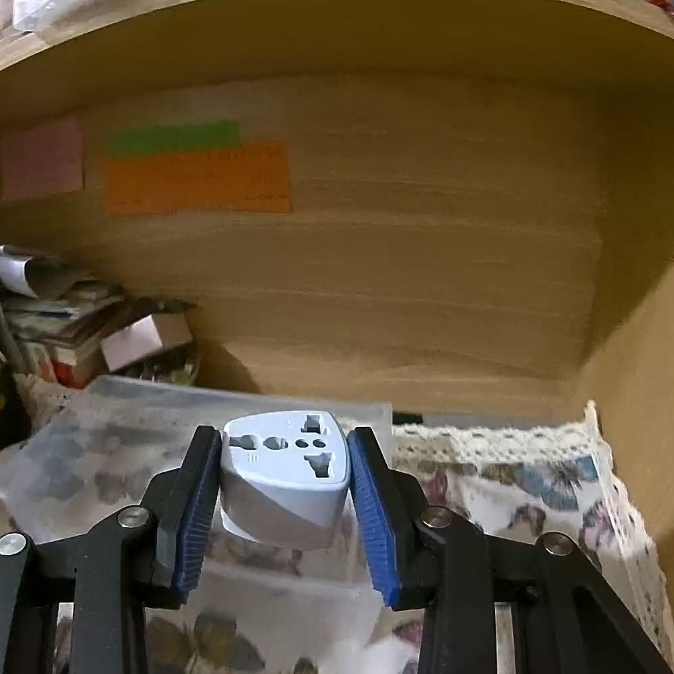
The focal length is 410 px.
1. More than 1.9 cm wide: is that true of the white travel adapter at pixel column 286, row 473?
Yes.
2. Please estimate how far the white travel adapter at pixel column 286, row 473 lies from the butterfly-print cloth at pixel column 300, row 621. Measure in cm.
17.7 cm.
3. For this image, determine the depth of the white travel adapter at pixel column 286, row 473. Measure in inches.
4.2 in.
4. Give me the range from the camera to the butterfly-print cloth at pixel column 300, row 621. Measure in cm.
21.4 cm.
